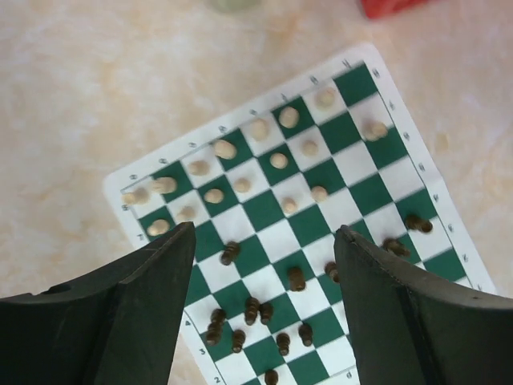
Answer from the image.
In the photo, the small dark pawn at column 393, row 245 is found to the right of the gripper.
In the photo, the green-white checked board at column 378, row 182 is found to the right of the gripper.
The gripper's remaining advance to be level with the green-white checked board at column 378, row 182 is 14.6cm.
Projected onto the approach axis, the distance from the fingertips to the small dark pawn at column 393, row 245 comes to 8.6cm.
